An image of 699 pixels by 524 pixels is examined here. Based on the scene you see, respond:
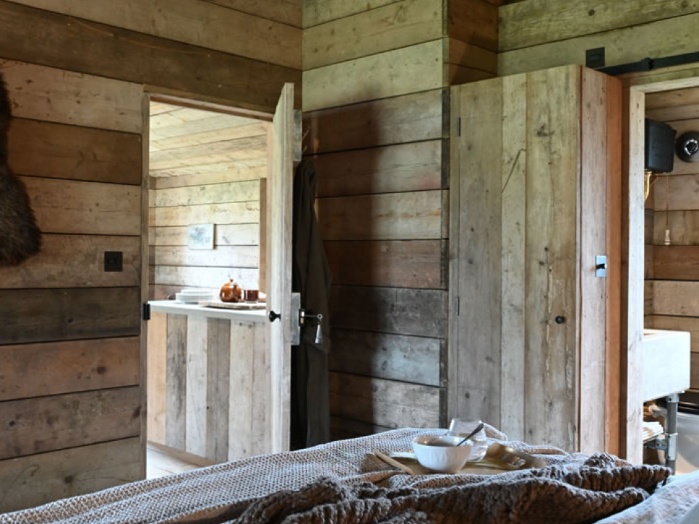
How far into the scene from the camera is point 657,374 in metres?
3.48

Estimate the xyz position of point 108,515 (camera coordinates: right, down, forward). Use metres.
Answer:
(-0.41, 0.43, 1.32)

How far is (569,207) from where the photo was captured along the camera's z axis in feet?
9.57

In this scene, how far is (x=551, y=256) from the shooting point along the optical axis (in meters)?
2.97

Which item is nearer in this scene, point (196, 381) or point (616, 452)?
point (616, 452)

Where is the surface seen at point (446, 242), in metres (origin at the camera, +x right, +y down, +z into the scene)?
(0.40, -0.08, 3.28)

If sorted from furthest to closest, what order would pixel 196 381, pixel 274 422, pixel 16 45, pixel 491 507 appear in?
pixel 196 381, pixel 274 422, pixel 16 45, pixel 491 507

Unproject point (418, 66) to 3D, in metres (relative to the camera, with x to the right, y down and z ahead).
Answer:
(0.29, -0.82, 3.33)

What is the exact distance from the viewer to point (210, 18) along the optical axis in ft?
10.8

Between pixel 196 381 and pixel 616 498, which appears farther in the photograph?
pixel 196 381

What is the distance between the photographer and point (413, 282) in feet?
11.1

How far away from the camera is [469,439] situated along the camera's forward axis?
69.0 inches

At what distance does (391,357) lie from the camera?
345 cm

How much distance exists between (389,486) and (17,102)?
197cm

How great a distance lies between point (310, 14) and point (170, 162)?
7.60 feet

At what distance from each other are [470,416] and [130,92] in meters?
1.85

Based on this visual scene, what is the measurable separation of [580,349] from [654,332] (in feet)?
3.49

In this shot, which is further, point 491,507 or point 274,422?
point 274,422

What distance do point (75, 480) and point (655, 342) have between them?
2458mm

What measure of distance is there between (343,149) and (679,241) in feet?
7.14

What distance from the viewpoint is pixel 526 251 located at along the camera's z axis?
305cm

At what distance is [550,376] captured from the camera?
2977mm

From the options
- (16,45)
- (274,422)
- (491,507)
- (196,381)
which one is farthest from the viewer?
(196,381)
